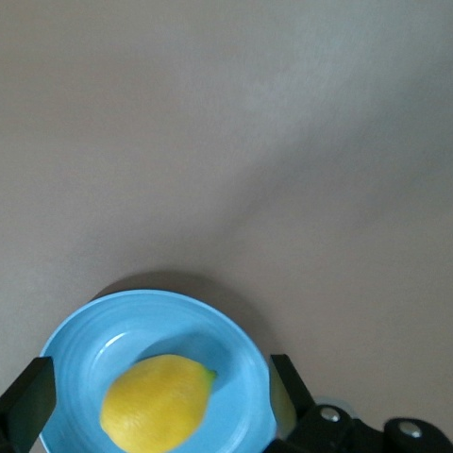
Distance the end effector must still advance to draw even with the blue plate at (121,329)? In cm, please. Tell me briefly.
Roughly 12.9 centimeters ahead of the tips.

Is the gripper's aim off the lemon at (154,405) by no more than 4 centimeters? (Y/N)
N

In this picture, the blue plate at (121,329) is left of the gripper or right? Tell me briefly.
Left, that's it.

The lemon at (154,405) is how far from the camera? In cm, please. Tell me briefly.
About 25.2 centimeters.

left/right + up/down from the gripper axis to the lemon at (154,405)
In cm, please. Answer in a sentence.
The gripper should go 1.1 centimeters to the left and 7.3 centimeters down.

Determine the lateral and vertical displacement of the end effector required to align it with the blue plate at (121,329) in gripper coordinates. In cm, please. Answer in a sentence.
The gripper should go 4.2 centimeters to the left and 3.8 centimeters down.

